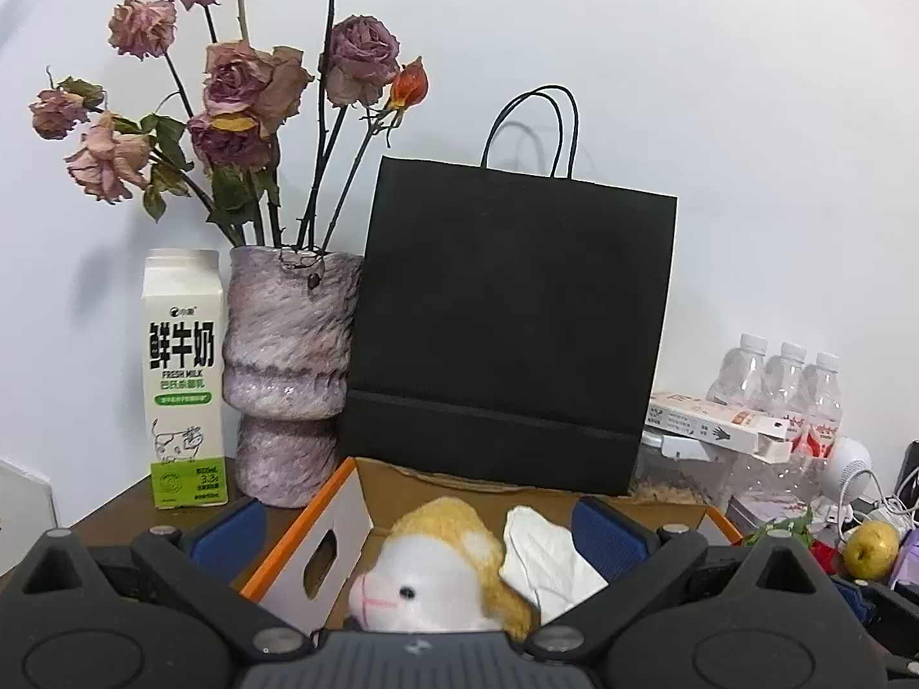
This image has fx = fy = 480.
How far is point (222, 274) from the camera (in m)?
0.481
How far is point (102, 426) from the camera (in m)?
0.587
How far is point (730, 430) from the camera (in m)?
0.346
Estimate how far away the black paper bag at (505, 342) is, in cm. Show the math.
Real size ~ 25.6 cm
Edge pixels: (485, 479), (530, 175)
Apparent size = sqrt((530 - 485)**2 + (479 - 175)**2) = 307 px
Depth = focal length * real size / apparent size = 480 * 25.6 / 307 = 40.0 cm
